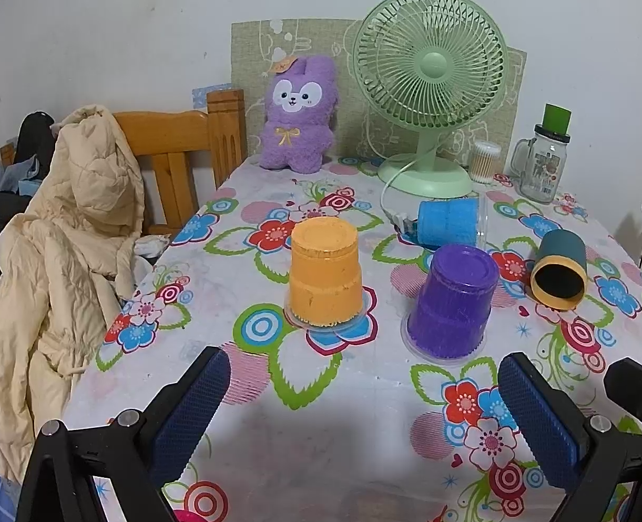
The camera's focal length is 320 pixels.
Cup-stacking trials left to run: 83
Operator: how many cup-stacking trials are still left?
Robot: There are 83 trials left to run.
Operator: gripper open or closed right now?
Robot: The gripper is open, with its jaws spread wide apart.
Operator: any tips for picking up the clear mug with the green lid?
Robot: Grip gently and keep it upright.
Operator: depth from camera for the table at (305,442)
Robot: 19.7cm
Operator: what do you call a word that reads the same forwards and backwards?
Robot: It's called a palindrome.
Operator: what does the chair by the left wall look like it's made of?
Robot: The chair looks like it's made of wood.
